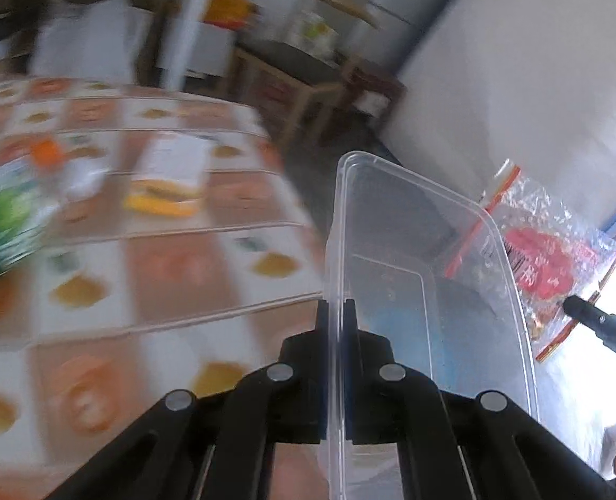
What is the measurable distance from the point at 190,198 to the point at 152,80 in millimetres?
1505

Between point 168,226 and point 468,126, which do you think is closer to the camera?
point 168,226

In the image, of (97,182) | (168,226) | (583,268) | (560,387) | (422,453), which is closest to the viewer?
(422,453)

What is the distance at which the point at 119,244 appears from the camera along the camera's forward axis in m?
0.27

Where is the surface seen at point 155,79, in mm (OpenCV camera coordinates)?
(-814, -861, 1387)

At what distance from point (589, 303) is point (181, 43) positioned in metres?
1.09

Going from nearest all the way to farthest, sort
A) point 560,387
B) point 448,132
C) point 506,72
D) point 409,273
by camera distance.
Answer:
point 409,273, point 560,387, point 506,72, point 448,132

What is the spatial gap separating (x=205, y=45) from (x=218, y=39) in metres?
0.08

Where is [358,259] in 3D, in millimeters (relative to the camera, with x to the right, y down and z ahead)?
(27, 5, 173)

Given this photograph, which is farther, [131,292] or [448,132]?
[448,132]

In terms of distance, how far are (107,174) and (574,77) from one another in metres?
1.67

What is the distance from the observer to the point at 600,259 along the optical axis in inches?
7.94

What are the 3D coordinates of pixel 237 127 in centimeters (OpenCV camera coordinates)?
(-11.5, -19.3, 48.8)

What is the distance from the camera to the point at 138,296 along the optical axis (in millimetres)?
249

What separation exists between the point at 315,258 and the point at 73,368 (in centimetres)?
26.9

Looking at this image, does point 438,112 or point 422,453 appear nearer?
point 422,453

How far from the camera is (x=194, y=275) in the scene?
28.7 cm

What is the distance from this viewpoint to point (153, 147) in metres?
0.33

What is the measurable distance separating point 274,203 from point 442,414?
360 millimetres

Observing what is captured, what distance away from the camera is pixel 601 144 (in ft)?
2.90

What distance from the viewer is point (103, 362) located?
0.656 ft

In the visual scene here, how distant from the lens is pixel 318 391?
0.07 metres

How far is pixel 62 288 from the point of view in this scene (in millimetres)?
219
